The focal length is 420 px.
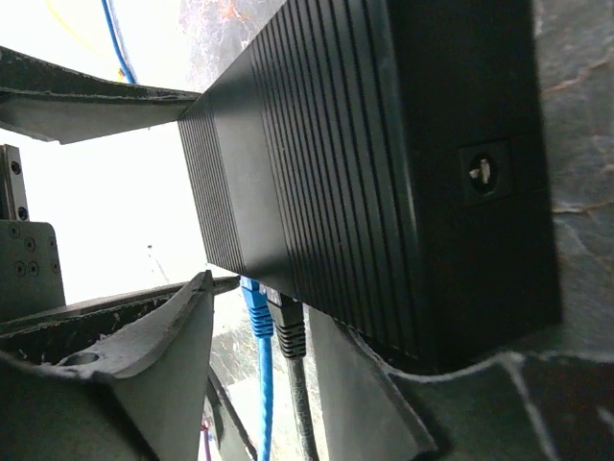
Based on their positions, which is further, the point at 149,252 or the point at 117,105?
the point at 149,252

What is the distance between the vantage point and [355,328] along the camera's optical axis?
8.4cm

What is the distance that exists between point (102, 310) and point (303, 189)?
0.284 feet

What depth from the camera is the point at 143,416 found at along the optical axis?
0.062 meters

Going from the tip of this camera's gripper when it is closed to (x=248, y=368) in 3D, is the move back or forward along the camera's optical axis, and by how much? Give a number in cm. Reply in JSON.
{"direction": "forward", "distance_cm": 12.2}

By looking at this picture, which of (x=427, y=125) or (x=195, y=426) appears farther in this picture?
(x=195, y=426)

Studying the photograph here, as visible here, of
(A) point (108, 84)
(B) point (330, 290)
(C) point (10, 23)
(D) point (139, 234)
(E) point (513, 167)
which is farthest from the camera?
(D) point (139, 234)

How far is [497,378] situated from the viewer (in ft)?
0.123

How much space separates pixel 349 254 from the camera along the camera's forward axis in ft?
0.259

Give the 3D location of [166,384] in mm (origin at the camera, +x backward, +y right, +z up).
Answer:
(-76, -27, -29)

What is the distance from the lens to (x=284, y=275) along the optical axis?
4.39 inches

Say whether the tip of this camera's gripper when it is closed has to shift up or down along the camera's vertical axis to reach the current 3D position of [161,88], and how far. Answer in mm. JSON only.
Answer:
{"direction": "up", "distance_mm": 72}

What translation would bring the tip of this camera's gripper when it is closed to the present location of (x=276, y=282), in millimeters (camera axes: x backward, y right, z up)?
(31, 7, 3)

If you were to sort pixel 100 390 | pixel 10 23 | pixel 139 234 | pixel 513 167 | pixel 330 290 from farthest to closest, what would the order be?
pixel 139 234
pixel 10 23
pixel 330 290
pixel 513 167
pixel 100 390

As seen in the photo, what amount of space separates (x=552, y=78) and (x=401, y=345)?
0.048 m

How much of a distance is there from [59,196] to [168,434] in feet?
2.156

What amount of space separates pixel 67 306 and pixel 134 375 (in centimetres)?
10.8

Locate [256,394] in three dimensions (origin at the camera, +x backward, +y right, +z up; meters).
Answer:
(-0.271, -0.034, -0.108)

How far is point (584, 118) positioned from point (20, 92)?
14.5 cm

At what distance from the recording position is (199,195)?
0.562 feet

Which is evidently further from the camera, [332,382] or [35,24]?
[35,24]

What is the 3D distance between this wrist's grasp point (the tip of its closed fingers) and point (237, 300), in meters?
0.116

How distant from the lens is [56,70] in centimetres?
13.0

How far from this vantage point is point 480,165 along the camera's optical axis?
0.064 meters

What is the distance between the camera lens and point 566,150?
6.8 centimetres

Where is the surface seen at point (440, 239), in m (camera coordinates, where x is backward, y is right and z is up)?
(-0.062, 0.019, -0.001)

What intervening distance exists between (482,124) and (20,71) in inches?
5.30
